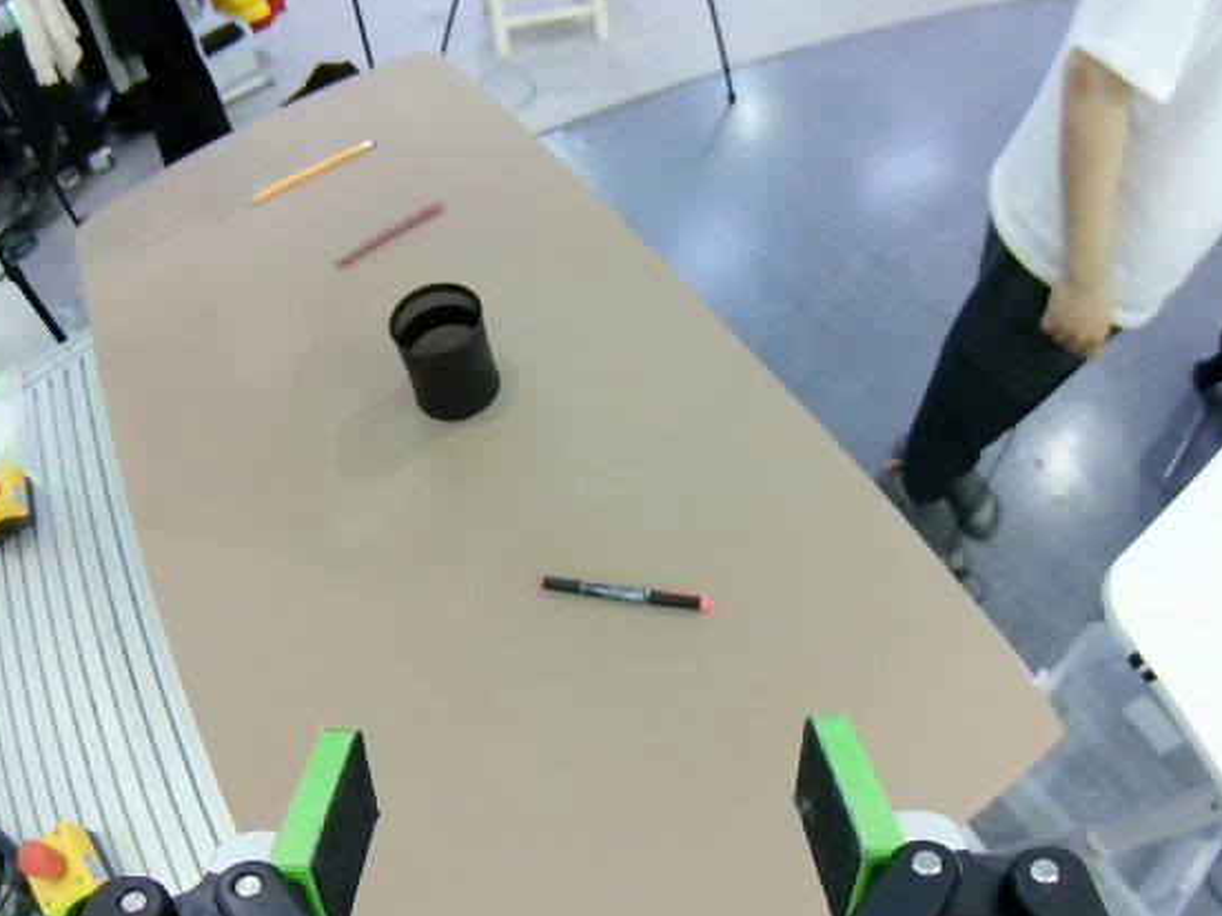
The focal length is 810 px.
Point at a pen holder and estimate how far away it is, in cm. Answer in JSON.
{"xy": [435, 322], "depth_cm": 70.5}
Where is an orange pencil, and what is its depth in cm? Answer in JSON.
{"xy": [367, 145], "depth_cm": 96.3}
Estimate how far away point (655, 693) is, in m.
0.596
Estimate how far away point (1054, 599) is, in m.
1.525
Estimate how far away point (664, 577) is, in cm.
64.1
